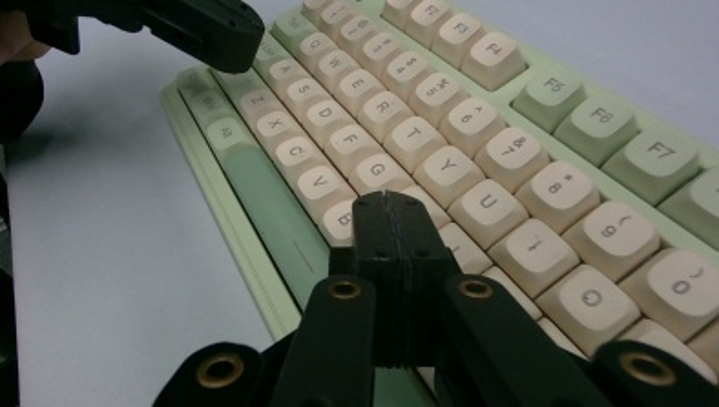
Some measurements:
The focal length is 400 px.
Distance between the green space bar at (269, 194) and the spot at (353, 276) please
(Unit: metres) 0.079 m
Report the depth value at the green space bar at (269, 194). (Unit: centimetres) 14.3 cm
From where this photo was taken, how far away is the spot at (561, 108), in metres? 0.132 m
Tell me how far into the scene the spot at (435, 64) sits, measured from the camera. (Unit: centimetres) 16.4 cm
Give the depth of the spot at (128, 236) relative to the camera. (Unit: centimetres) 17.9 cm
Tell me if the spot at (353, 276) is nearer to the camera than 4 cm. No
